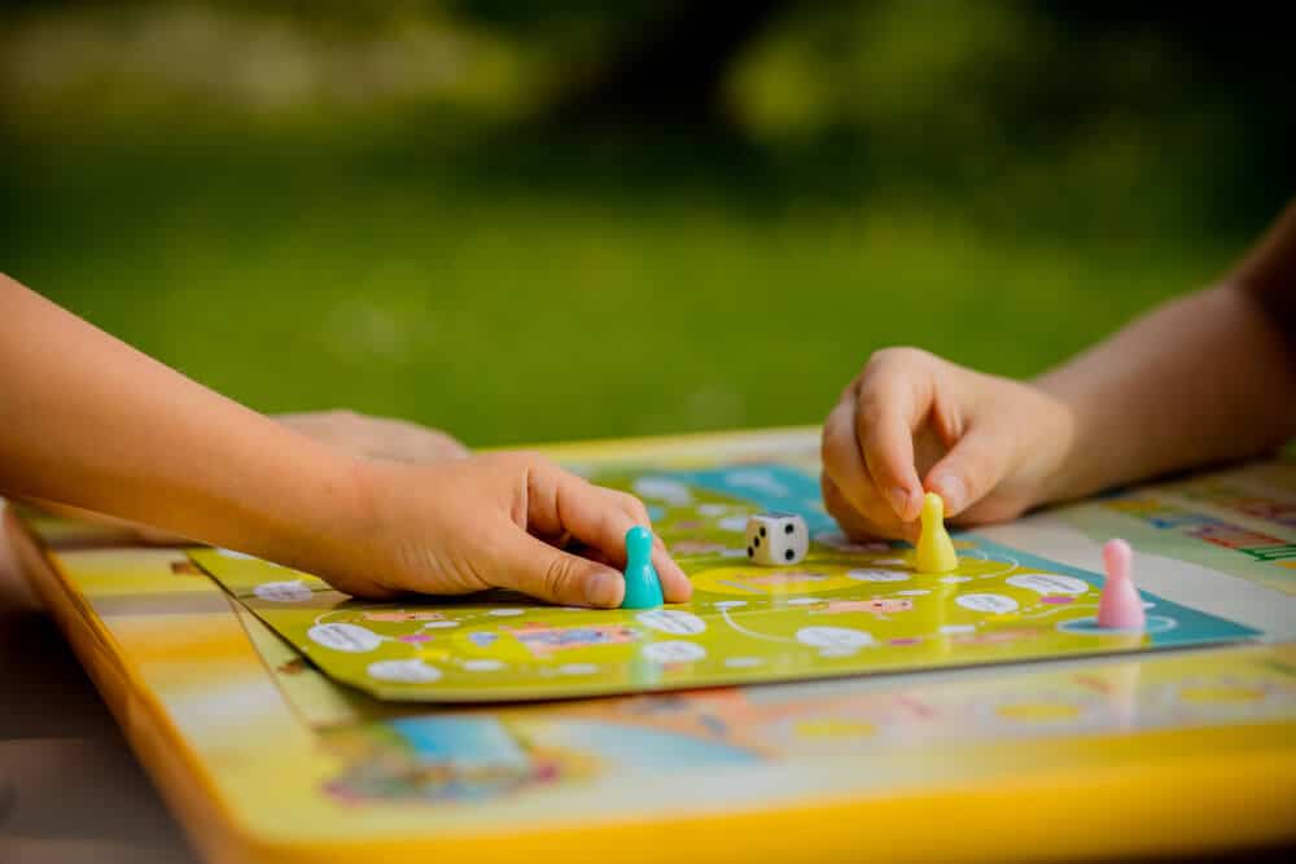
How long is the pink game piece at (1119, 591)?
Approximately 2.4 centimeters.
Determine the length of the yellow game piece at (935, 539).
Looks like 2.4 centimeters.
How long is the teal game piece at (640, 571) at its longest point?
I make the teal game piece at (640, 571) about 2.4 centimeters.
I'd like to know the distance between the yellow game piece at (935, 539) and the pink game piece at (1119, 591).
Around 8.4 centimeters.
